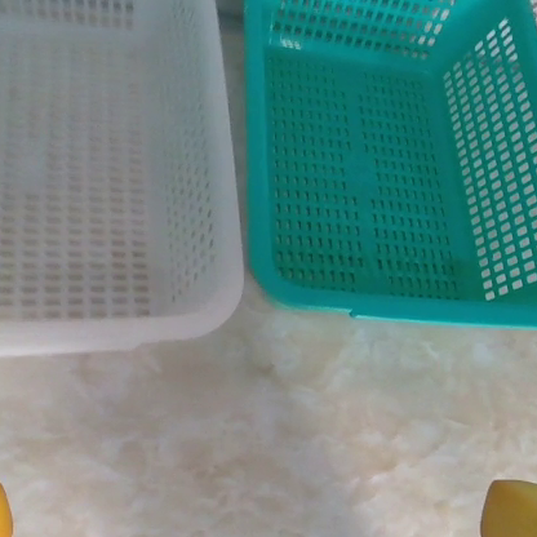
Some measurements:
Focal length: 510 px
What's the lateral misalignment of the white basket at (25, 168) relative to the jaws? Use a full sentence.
Measured left/right from the fingertips, the white basket at (25, 168) sits 17.0 cm to the left.
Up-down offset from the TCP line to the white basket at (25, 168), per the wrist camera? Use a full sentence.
Relative to where the jaws point in the wrist view, the white basket at (25, 168) is 0.4 cm up.
